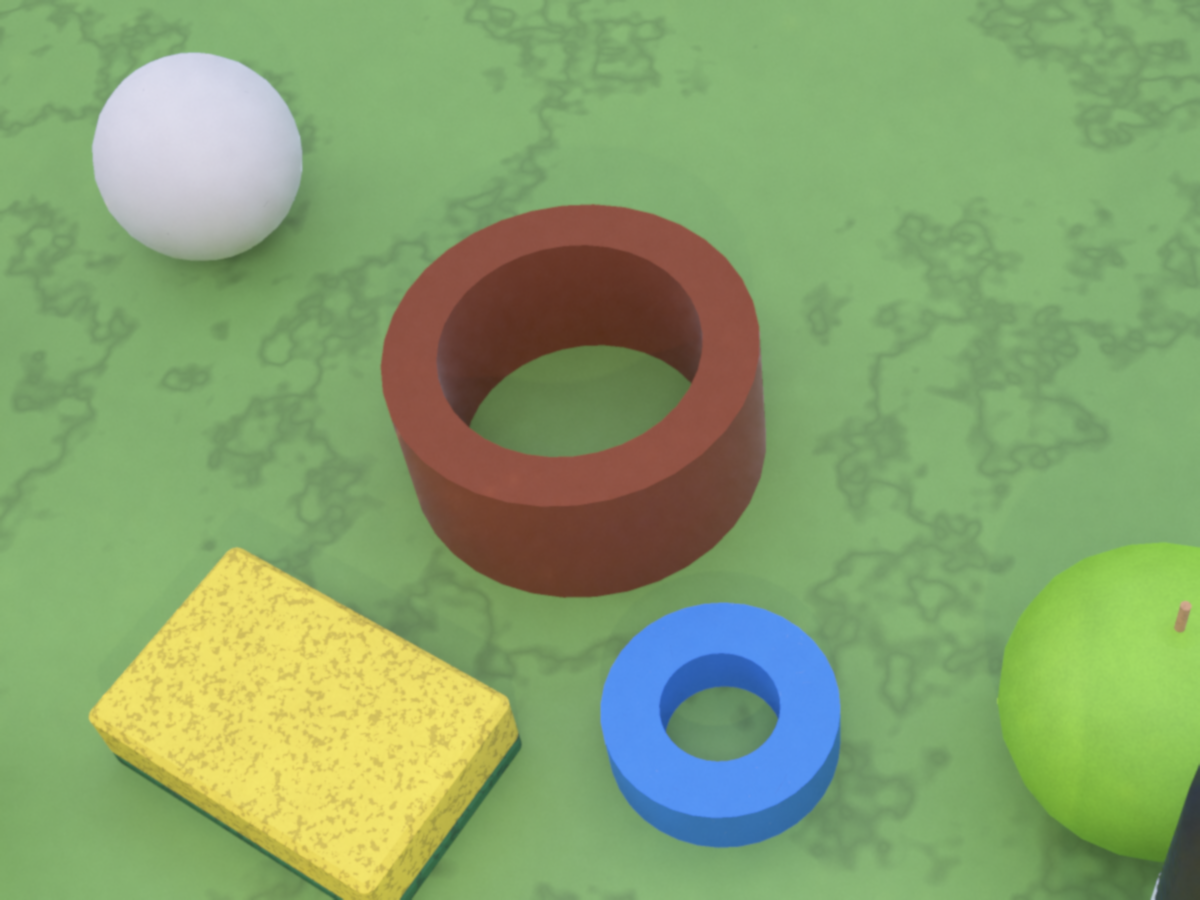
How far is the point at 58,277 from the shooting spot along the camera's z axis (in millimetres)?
643

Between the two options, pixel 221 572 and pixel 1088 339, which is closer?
pixel 221 572

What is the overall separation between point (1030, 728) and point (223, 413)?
27.6 centimetres

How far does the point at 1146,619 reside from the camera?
0.445 meters

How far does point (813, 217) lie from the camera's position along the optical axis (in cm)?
62.2

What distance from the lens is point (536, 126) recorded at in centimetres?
66.0

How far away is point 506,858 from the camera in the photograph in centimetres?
50.5

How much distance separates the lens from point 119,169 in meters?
0.595

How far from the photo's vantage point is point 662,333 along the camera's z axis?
582 mm

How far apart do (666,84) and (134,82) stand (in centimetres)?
18.2

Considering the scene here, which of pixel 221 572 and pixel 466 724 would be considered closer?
pixel 466 724

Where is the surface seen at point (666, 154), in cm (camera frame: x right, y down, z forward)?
(2.2, -10.0, 64.5)

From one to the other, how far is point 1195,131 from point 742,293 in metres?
0.184

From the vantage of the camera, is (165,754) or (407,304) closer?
(165,754)

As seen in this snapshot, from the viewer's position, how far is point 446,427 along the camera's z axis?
52.9 cm

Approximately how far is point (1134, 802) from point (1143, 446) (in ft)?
0.482

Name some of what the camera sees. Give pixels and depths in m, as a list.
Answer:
- sponge (309, 731): 0.503 m

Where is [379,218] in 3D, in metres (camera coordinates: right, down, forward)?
(-0.074, -0.078, 0.643)
